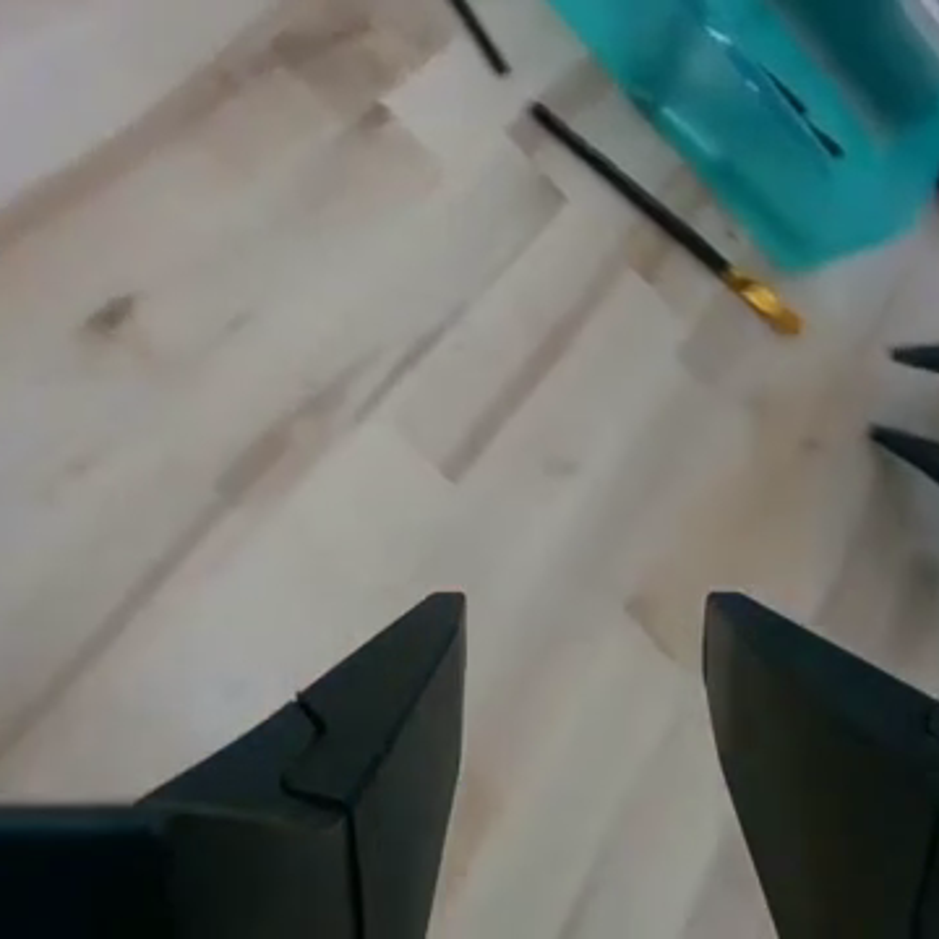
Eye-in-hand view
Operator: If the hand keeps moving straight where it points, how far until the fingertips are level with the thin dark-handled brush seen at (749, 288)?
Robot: 14.1 inches
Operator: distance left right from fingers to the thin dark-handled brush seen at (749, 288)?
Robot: 4.4 inches to the right
